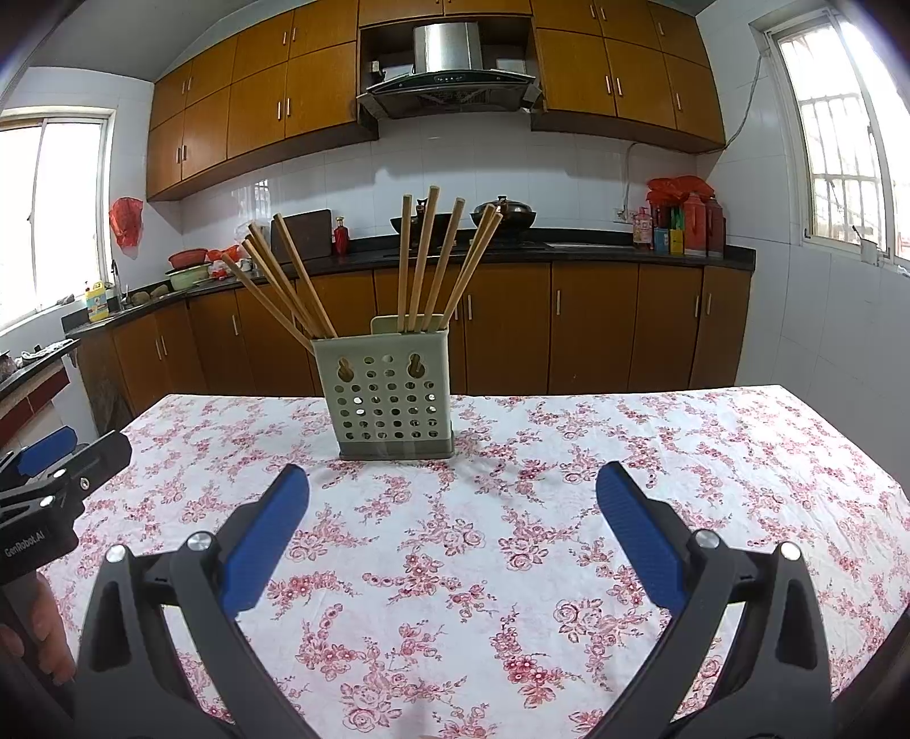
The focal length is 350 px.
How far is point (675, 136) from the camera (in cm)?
131.6
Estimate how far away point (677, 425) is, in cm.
39.1
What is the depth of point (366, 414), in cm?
35.0
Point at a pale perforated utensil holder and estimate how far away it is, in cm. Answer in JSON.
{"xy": [384, 381], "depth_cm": 33.3}
